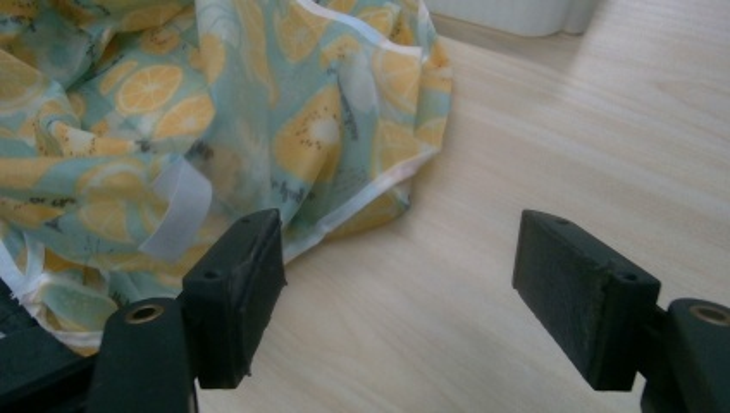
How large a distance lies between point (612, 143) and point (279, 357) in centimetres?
18.4

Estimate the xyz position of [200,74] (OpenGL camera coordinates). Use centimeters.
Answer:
(-11.4, 9.2, -25.9)

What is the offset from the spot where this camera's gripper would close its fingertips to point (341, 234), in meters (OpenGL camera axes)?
(-0.020, -0.007, -0.068)

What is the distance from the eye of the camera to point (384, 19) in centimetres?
21.2

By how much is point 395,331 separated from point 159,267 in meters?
0.11

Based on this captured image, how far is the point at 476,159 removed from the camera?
18.9 centimetres

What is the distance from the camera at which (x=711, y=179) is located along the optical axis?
16.2 centimetres

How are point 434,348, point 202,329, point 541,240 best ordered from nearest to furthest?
point 202,329, point 541,240, point 434,348

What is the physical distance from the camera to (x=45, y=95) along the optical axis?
0.755 ft

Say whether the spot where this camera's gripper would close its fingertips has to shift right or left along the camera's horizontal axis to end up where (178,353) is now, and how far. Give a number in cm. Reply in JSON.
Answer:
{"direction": "left", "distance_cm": 3.6}

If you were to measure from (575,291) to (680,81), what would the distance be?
0.18 m

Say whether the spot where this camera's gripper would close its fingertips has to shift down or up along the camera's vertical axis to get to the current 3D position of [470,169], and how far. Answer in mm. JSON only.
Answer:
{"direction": "up", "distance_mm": 25}

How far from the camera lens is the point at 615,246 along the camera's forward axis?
15.7 cm

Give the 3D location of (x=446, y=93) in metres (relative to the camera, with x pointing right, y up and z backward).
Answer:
(0.043, 0.059, -0.195)

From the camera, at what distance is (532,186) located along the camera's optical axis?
177 millimetres

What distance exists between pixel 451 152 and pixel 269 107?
3.65 inches

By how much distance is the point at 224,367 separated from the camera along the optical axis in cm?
6.8

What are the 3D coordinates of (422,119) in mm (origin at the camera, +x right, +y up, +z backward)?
(29, 44, -188)

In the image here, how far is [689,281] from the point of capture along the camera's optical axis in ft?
0.48

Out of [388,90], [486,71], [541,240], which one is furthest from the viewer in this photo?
[486,71]

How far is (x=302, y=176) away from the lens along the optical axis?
16.4 centimetres

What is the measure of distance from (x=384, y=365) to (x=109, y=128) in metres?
0.23

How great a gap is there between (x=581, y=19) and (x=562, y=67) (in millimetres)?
30

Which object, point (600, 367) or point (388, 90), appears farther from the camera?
point (388, 90)

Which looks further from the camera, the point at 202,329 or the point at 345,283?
the point at 345,283

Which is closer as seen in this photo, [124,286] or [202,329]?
[202,329]

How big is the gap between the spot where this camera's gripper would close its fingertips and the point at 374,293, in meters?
0.06
